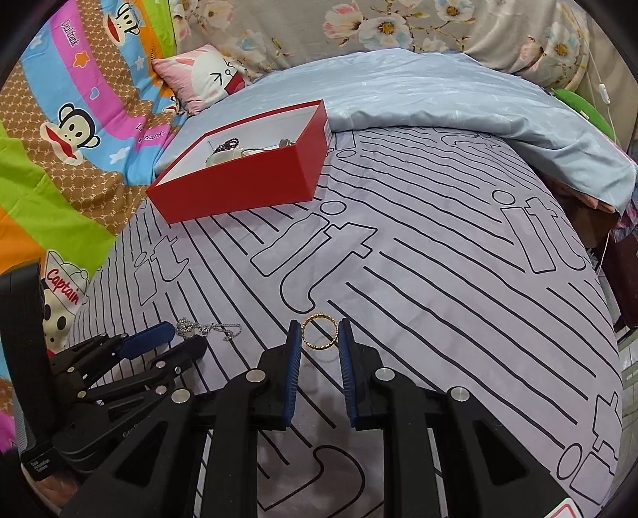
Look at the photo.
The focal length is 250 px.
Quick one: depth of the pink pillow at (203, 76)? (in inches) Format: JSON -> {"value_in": 26.9}
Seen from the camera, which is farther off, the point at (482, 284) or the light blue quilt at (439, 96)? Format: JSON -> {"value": "light blue quilt at (439, 96)"}
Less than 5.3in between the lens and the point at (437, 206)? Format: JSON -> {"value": false}
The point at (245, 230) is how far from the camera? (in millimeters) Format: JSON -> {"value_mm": 247}
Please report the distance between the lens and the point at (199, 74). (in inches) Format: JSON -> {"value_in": 26.2}
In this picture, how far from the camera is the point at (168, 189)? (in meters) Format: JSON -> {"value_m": 0.256}
